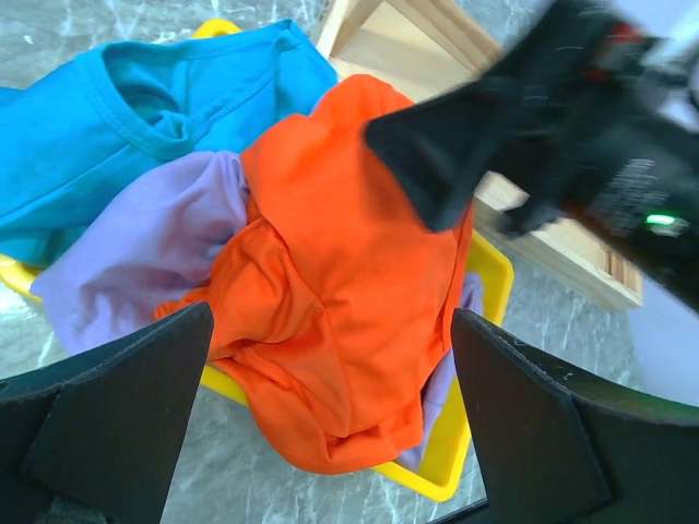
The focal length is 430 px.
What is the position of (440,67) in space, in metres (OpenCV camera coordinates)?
(0.119, -0.254, 0.546)

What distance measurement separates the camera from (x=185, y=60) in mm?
302

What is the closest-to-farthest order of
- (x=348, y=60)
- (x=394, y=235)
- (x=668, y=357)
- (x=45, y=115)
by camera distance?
(x=45, y=115)
(x=394, y=235)
(x=348, y=60)
(x=668, y=357)

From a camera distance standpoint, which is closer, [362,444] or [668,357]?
[362,444]

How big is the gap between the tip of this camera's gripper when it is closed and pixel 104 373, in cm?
7.7

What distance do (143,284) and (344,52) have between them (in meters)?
0.339

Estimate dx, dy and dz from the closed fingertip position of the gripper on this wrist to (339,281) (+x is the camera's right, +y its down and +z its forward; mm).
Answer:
(0, -8, 114)

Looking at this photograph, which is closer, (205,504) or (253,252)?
(253,252)

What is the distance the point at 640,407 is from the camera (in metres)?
0.065

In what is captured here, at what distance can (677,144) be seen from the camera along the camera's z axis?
16.2cm

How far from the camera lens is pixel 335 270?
259 mm

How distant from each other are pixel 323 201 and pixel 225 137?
4.23 inches

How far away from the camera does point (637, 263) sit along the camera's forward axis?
177 millimetres

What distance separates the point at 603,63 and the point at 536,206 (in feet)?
0.195

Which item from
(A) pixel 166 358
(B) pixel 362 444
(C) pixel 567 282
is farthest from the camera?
(C) pixel 567 282

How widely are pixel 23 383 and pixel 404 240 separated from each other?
0.767 ft

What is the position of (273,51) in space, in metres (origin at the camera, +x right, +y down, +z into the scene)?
(-0.056, -0.161, 0.322)

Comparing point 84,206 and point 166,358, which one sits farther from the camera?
point 84,206

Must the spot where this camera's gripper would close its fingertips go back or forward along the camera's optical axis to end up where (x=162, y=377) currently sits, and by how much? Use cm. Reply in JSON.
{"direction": "back", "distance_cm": 3.8}

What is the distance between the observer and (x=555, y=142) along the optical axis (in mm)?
175

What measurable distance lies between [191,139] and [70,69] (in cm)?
7.8

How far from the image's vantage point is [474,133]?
18.1cm

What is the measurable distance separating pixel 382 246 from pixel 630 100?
0.153 m

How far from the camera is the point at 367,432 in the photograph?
310 mm

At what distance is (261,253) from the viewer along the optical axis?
0.247 meters

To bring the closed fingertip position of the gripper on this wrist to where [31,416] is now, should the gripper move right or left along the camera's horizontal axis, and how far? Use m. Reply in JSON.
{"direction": "left", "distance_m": 0.043}

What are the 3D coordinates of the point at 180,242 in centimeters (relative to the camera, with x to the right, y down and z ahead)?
(-9.8, -1.3, 25.1)
